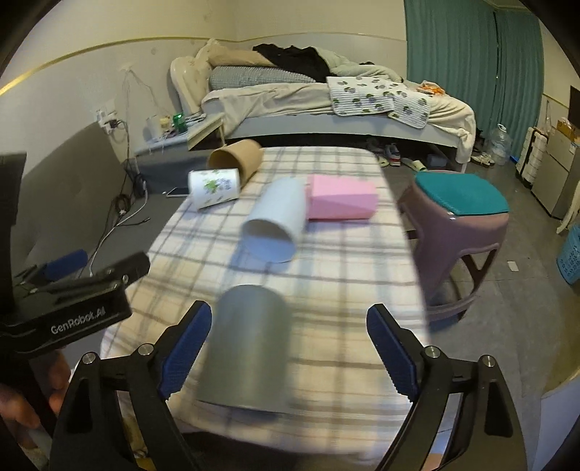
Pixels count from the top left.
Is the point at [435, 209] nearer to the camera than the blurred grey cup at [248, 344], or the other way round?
blurred grey cup at [248, 344]

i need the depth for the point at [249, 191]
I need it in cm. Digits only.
40.6

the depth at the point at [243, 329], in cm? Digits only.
15.1

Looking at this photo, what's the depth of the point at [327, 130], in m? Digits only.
1.309

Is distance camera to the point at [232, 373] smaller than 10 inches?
yes

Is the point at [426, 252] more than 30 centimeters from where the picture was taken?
yes

